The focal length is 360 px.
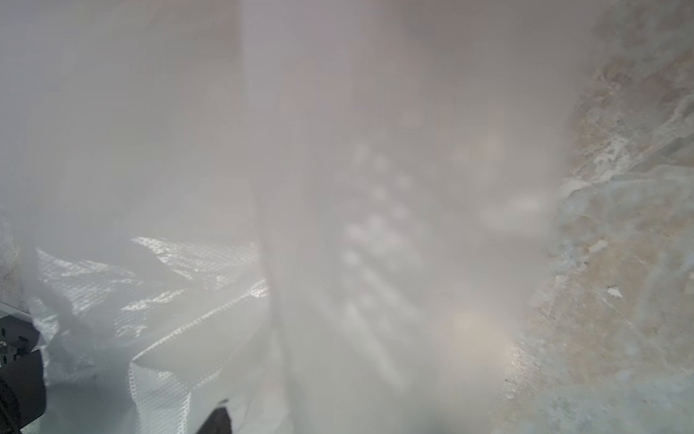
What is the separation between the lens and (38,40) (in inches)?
13.24

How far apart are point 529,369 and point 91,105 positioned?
0.431 metres

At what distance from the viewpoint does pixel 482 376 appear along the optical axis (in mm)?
274

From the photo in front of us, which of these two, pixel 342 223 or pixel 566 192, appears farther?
pixel 342 223

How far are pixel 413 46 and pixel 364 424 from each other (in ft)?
0.925

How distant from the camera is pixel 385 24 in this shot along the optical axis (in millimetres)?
257

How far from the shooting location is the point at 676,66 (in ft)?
0.723

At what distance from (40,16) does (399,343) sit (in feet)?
1.427

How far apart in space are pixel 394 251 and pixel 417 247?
18mm

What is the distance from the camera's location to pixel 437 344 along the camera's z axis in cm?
28.0

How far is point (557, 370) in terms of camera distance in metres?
0.261

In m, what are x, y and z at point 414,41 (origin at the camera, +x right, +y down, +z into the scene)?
(0.046, -0.113, 0.254)

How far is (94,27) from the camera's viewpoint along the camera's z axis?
318 millimetres

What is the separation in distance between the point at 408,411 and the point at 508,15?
27.9 cm

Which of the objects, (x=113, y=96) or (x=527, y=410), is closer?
(x=527, y=410)

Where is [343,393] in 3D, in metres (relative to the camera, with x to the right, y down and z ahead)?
(-0.004, 0.141, 0.305)

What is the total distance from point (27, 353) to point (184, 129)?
313mm

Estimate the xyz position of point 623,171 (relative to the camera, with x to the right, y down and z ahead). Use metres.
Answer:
(0.172, -0.026, 0.234)

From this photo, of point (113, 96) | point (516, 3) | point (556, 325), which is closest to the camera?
point (516, 3)

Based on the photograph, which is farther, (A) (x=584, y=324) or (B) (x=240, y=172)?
(B) (x=240, y=172)

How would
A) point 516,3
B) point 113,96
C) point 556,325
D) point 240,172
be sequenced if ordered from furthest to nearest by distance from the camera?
point 113,96 > point 240,172 > point 556,325 > point 516,3

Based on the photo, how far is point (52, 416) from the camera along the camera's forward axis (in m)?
0.382

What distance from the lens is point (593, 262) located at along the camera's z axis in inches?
9.65
